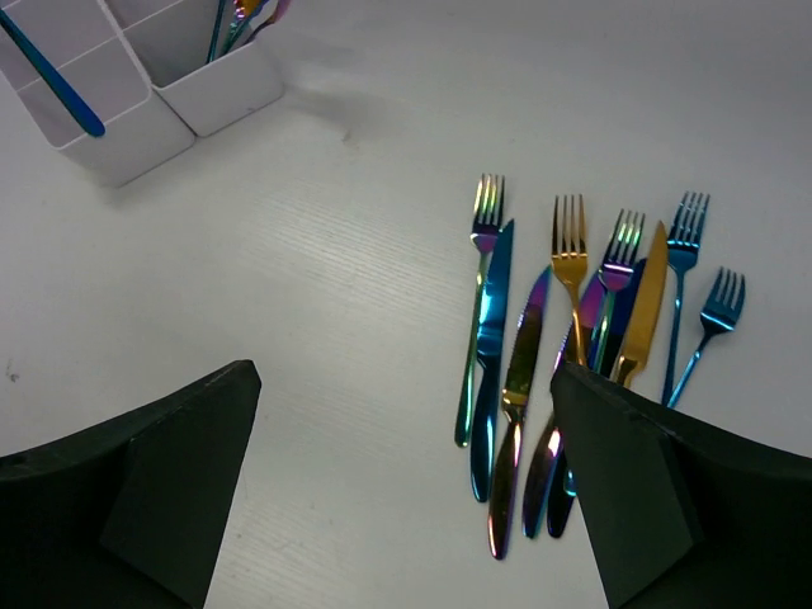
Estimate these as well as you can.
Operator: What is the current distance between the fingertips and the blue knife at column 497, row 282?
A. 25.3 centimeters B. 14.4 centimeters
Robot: A
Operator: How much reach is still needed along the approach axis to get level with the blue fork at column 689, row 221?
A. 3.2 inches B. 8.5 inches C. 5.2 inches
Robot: B
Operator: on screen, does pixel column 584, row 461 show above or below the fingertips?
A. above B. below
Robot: B
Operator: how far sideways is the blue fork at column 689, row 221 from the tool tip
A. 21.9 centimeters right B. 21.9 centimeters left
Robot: A
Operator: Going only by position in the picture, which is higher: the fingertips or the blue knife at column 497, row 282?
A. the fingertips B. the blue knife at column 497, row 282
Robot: B
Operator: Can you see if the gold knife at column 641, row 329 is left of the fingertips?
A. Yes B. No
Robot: B
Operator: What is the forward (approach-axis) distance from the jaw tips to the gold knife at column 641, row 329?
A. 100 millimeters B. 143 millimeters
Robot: B
